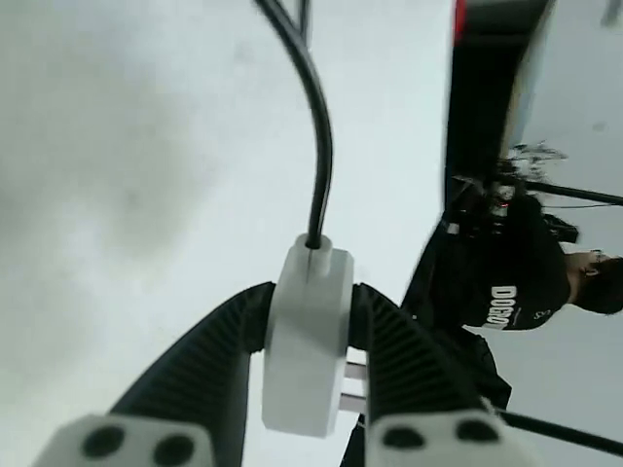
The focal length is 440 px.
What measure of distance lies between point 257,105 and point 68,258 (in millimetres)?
118

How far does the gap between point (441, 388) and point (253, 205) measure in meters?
0.160

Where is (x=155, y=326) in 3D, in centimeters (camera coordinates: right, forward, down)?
(-5.9, 17.5, 3.9)

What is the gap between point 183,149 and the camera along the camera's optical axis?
172mm

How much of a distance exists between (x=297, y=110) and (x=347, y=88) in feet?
0.270

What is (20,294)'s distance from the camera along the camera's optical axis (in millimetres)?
121

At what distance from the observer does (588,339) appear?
1.688 m

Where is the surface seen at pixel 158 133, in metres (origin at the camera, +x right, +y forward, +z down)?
(-0.053, 0.158, -0.033)

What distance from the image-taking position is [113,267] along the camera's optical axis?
0.492 feet

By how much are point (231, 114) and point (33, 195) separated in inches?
3.82

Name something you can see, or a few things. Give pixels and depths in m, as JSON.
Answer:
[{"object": "white two-prong plug", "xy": [307, 341], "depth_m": 0.120}]

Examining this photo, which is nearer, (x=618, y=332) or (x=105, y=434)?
(x=105, y=434)

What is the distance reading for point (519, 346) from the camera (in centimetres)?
176.6

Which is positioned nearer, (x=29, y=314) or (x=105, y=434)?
(x=105, y=434)

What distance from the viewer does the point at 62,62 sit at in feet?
0.393

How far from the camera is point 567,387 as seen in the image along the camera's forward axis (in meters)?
1.708

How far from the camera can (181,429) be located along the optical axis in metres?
0.075

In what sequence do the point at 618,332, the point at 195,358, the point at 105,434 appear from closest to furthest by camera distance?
the point at 105,434
the point at 195,358
the point at 618,332
